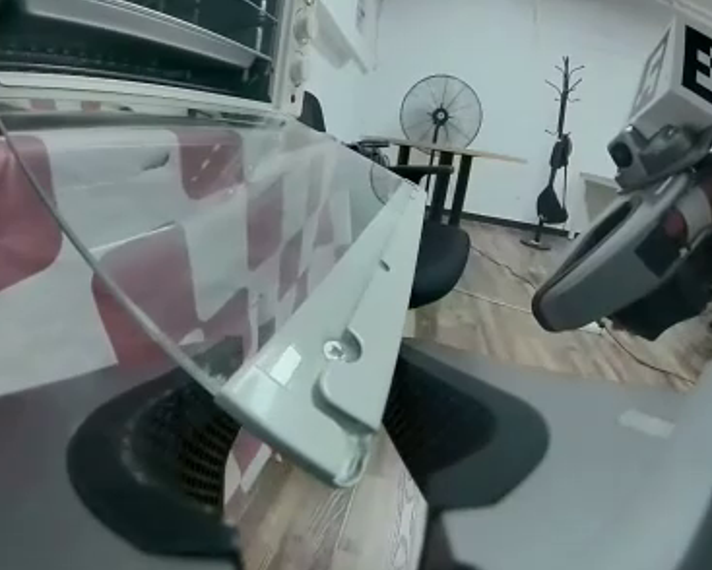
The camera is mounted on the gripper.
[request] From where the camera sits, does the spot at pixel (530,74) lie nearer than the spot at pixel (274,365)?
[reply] nope
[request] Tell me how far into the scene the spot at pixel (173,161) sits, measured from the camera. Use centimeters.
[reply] 13 centimeters
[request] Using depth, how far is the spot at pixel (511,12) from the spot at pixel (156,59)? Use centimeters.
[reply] 338 centimeters
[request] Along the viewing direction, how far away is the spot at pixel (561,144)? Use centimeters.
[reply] 215 centimeters
